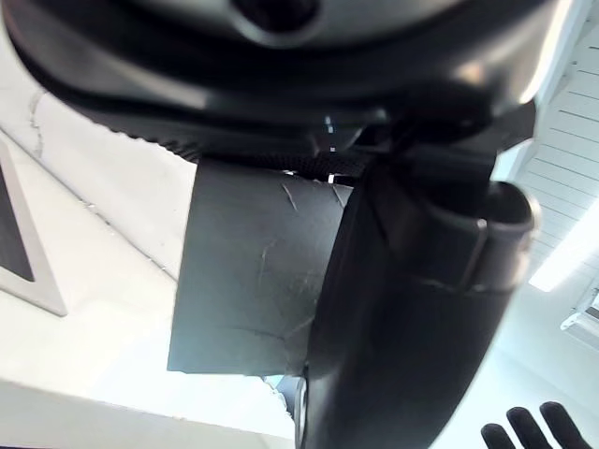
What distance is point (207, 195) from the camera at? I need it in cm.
That's 7.7 cm.

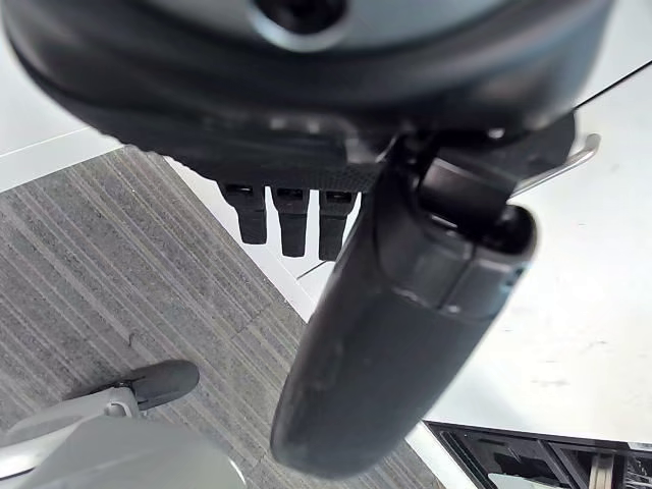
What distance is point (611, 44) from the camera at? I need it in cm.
That's 20.1 cm.

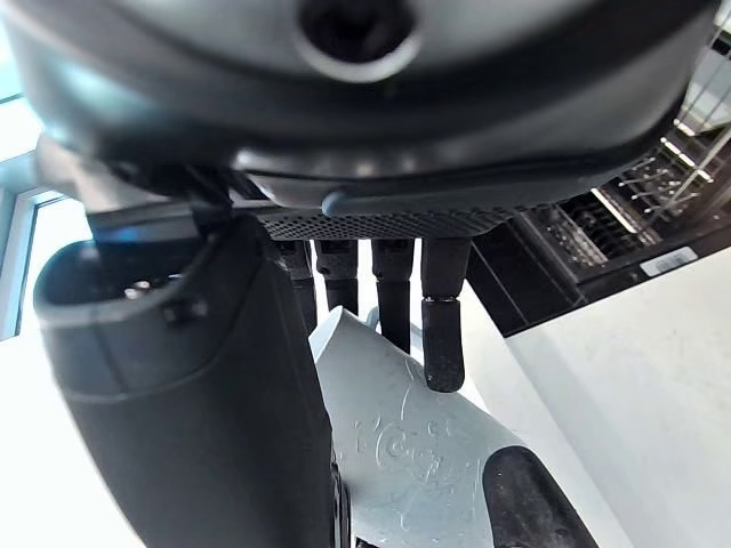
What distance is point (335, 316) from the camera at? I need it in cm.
That's 12.5 cm.

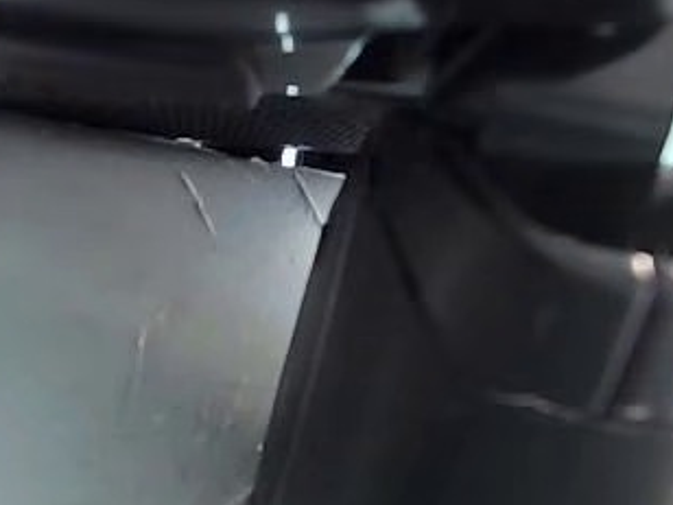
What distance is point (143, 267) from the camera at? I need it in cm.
That's 7.5 cm.

